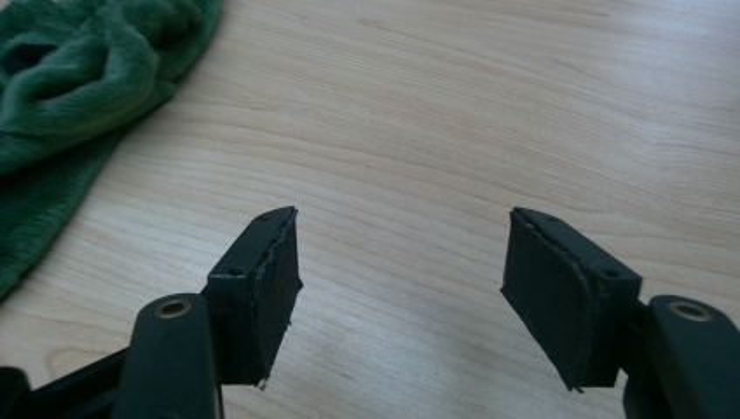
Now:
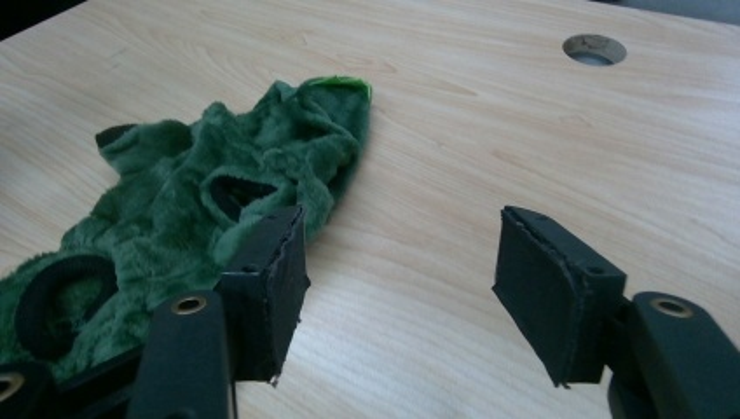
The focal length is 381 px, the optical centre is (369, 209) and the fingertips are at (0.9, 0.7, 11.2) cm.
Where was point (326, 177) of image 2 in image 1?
[145, 28]
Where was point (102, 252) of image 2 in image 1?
out of view
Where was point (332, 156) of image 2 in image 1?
[153, 7]
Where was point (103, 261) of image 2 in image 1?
out of view
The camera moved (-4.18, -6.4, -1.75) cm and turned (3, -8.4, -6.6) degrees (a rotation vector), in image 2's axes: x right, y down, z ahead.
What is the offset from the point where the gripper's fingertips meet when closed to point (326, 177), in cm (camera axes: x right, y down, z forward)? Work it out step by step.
Match in image 1: (145, 28)
Lens distortion: small
Corrected for the turn = (145, 28) rotated by (-3, 8.4, 6.6) degrees = (237, 44)
Disparity in y = 44 − 177 = -133 px
Pixels from centre = 44 − 209 = -165 px
Depth = (focal length × move down − pixels from centre × move ahead) / disparity = (381 × (-6.4) − (-165) × (-1.75)) / (-133) = (-2438.4 − 288.75) / (-133) = -2727.15 / (-133) = 20.5 cm
Right of the camera = (x − centre x) × depth / focal length = (326 − 369) × 20.5 / 381 = -2.3 cm
Down from the camera = (y − centre y) × depth / focal length = (177 − 209) × 20.5 / 381 = -1.7 cm
From the fingertips = (right, down, depth) − fingertips = (-2.3, -1.7, 20.5) − (0.9, 0.7, 11.2) = (-3.2, -2.4, 9.3) cm
Between the fingers? no
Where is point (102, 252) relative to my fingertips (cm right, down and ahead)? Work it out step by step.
Match in image 1: out of view, so can't triangulate
Depth ≈ 19.9 cm
Right of the camera ≈ -14.1 cm
Down from the camera ≈ 2.3 cm
From the fingertips = (right, down, depth) − fingertips = (-14.1, 2.3, 19.9) − (0.9, 0.7, 11.2) = (-15.0, 1.6, 8.7) cm
Between the fingers? no
